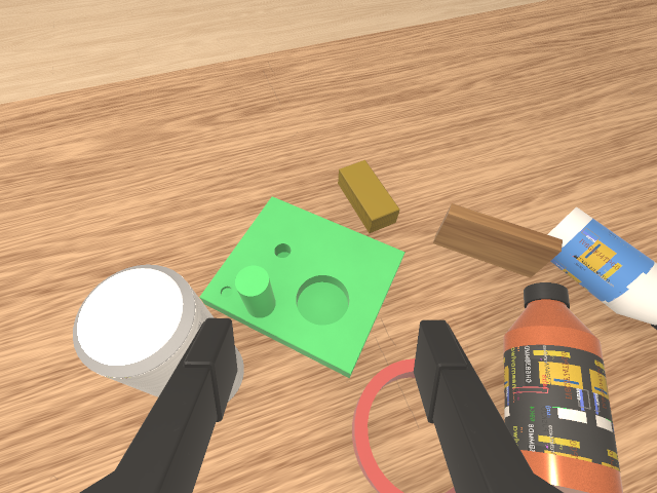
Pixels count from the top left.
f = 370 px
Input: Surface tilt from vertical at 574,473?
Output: 74 degrees.
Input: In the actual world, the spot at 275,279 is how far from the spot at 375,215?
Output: 105 mm.
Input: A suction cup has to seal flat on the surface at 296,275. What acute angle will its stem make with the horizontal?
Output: 90 degrees.
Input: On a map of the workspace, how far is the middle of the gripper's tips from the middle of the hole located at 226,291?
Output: 117 mm.
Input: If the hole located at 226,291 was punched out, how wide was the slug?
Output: 10 mm.
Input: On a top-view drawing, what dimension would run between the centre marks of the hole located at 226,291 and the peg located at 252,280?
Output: 30 mm.
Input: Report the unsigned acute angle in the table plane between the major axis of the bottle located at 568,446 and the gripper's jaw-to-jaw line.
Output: 78 degrees.
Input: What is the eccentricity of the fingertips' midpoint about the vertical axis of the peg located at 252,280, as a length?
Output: 92 mm.
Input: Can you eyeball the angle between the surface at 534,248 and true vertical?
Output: 1 degree.
